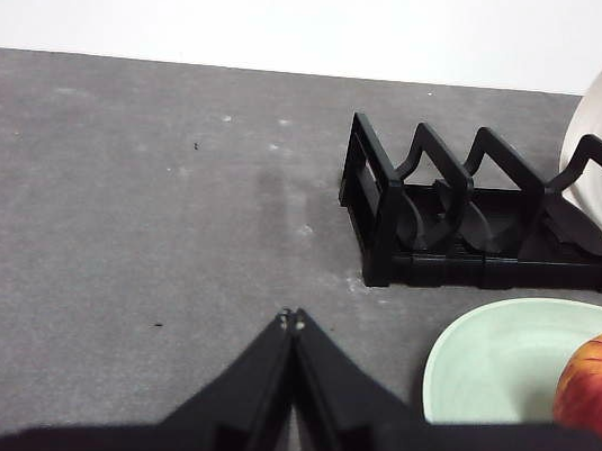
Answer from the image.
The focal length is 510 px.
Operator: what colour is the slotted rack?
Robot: The rack is black.
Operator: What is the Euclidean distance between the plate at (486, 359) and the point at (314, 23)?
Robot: 56.1cm
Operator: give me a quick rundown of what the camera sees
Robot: The camera is looking over a dark grey surface with a black slotted rack on the right and a pale green dish below it holding a red and yellow fruit. Part of a white round object shows at the right edge, and dark gripper fingers come in from the bottom. The left side of the surface is mostly clear.
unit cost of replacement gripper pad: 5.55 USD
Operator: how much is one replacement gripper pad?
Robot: One replacement gripper pad costs 5.55 USD.
